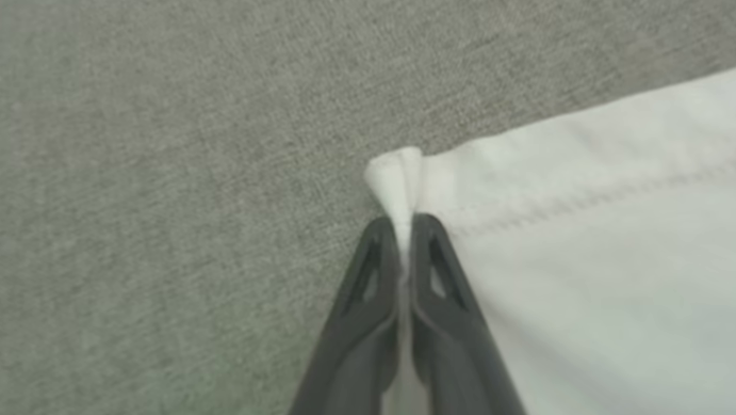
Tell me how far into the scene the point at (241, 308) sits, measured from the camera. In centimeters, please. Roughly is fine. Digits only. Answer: 11
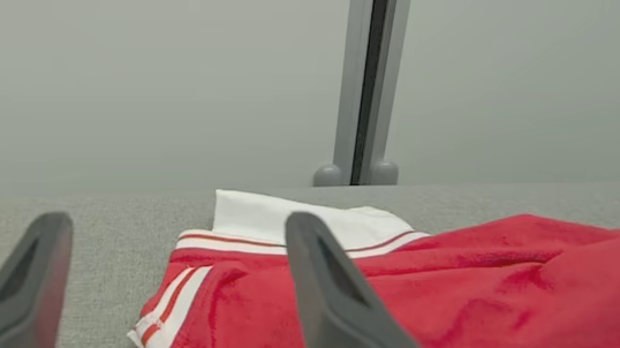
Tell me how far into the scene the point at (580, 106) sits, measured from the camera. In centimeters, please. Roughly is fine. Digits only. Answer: 90
